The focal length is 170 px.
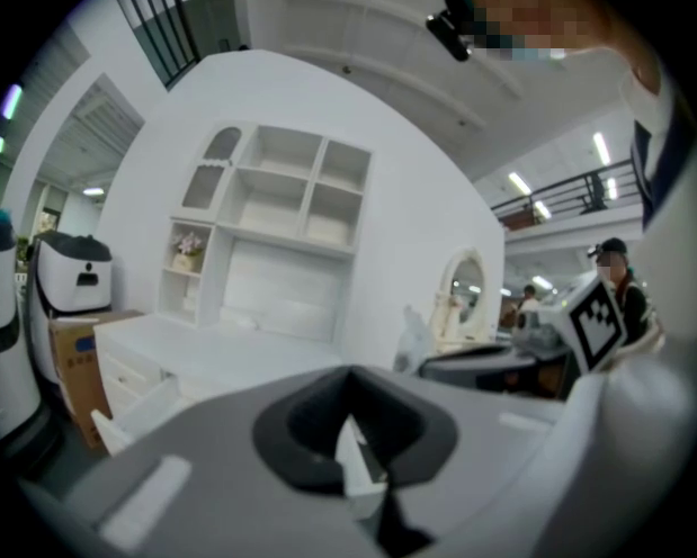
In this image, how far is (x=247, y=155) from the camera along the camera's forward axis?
73.0 cm

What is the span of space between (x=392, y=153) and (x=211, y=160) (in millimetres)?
1225

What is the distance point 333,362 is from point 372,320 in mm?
451

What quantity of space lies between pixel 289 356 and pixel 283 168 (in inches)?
43.45

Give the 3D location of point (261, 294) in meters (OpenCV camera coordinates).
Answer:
(-0.501, 0.087, 0.916)

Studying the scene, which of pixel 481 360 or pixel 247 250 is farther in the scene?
pixel 247 250

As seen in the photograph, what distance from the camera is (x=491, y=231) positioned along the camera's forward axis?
1403mm

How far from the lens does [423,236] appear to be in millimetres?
1181

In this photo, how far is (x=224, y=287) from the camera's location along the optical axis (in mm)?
864

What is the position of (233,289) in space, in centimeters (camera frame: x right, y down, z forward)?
(-66.9, 6.1, 87.9)

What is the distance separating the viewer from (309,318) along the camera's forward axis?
0.95m

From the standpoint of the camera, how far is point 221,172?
65.5 cm

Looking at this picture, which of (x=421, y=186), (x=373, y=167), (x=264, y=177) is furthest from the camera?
(x=421, y=186)

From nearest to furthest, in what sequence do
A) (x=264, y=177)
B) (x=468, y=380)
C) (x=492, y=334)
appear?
(x=468, y=380) → (x=264, y=177) → (x=492, y=334)

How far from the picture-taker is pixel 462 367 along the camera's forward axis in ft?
0.38

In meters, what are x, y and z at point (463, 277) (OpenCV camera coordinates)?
(0.972, -0.017, 1.285)

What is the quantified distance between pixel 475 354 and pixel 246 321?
98.4cm

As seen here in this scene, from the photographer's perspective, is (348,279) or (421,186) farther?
(421,186)

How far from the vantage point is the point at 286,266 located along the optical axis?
953mm

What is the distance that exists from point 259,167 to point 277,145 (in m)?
0.18

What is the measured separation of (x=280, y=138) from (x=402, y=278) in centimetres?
118.2

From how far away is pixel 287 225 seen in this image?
3.145ft
